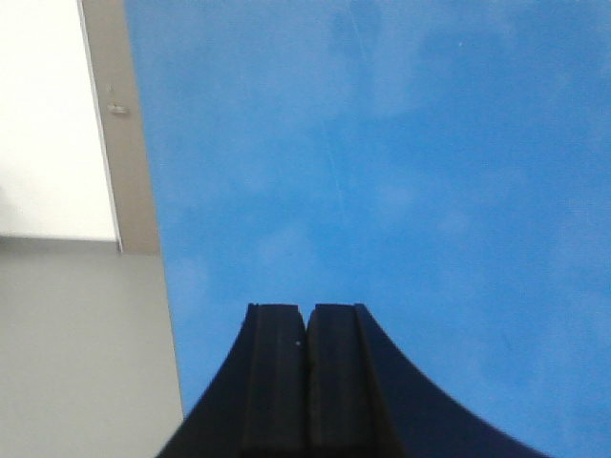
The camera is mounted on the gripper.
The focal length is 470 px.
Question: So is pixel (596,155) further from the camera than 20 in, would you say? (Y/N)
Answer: N

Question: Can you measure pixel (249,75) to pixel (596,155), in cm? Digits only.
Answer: 19.7

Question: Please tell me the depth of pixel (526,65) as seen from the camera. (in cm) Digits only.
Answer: 25.6

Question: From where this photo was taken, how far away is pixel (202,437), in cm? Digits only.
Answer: 7.2

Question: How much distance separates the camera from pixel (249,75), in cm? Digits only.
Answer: 27.8

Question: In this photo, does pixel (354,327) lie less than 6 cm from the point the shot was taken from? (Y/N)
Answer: N

